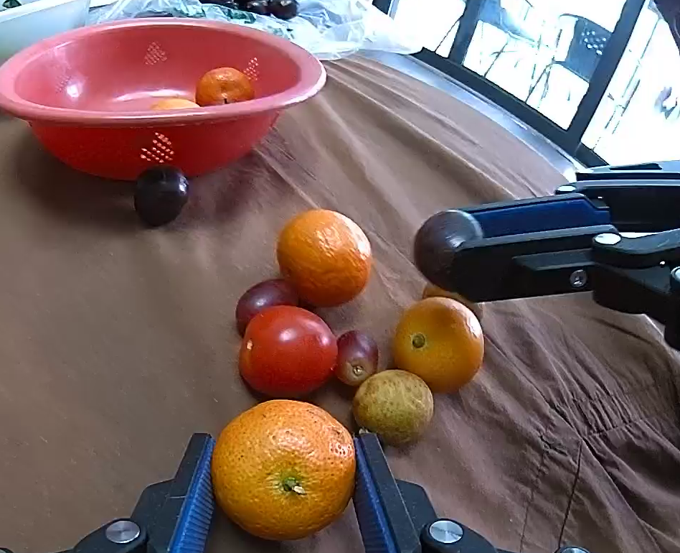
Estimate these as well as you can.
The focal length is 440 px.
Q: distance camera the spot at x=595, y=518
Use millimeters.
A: 144
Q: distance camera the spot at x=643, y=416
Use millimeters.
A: 195
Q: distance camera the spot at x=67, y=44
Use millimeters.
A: 231
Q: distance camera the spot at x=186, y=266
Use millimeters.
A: 183
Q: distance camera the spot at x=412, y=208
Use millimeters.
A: 262
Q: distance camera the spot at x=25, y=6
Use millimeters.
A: 203
